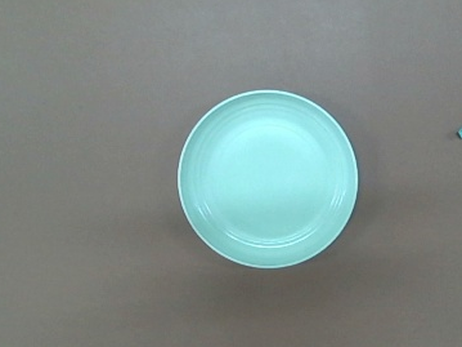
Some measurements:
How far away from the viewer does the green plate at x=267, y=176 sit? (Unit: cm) 56.4 cm.
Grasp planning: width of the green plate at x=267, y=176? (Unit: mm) 196 mm.
